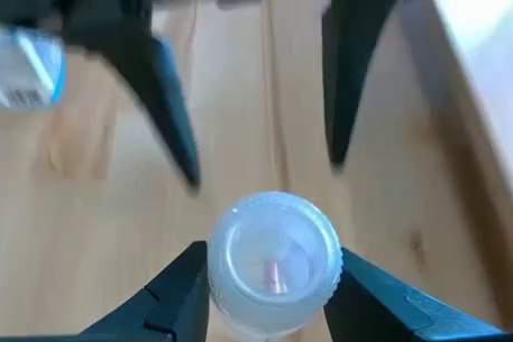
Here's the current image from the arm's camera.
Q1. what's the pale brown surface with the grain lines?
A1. a light wooden surface

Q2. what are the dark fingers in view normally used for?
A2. They're used for gripping and holding objects.

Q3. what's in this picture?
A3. A wrist-camera style view of dark gripper fingers around a round, whitish translucent object above a light wooden surface, with a blurry white and blue item at the upper left.

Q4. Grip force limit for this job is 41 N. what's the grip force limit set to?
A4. The grip force limit is 41 N.

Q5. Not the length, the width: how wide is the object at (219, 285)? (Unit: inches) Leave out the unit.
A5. 1.3

